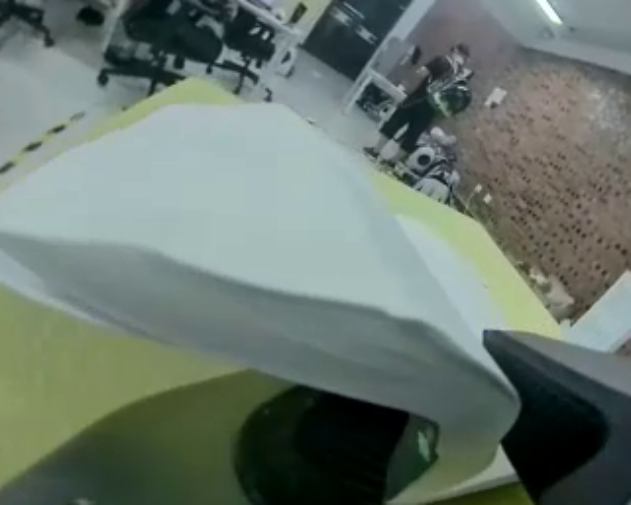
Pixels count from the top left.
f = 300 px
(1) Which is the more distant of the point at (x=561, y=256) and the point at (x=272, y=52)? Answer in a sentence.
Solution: The point at (x=272, y=52) is further away.
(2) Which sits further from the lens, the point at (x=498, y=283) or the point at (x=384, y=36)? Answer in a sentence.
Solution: I'd go with the point at (x=384, y=36).
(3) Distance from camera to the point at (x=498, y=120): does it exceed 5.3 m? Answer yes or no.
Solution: No
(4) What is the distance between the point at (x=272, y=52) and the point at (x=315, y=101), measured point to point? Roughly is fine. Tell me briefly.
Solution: About 1.4 m.
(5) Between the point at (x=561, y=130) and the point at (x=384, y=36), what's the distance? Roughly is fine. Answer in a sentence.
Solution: I'd say 6.2 m.
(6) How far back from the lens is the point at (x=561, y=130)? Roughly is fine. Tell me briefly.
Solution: 2.2 m from the camera.
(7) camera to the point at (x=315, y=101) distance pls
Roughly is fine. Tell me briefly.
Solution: Around 3.8 m.
